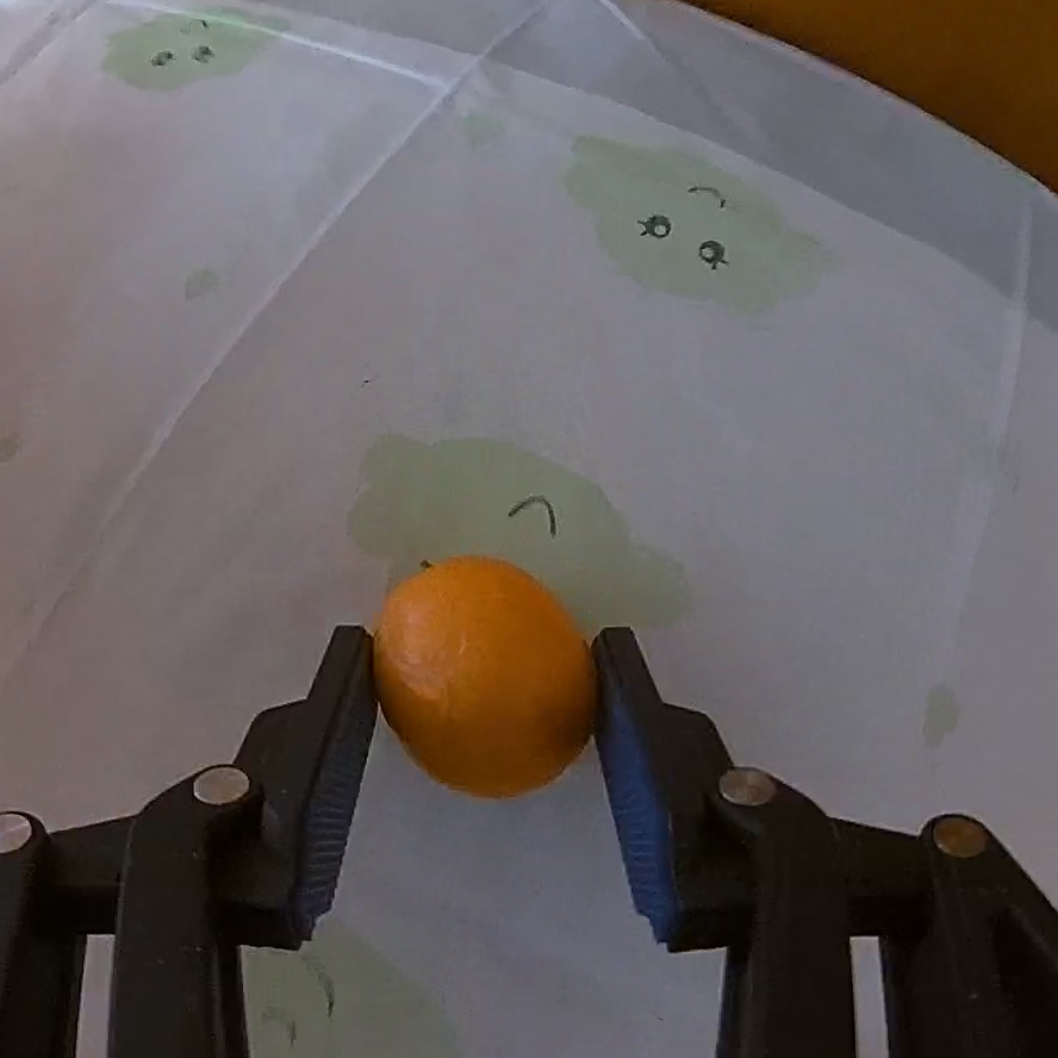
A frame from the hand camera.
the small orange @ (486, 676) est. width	3.1 centimetres
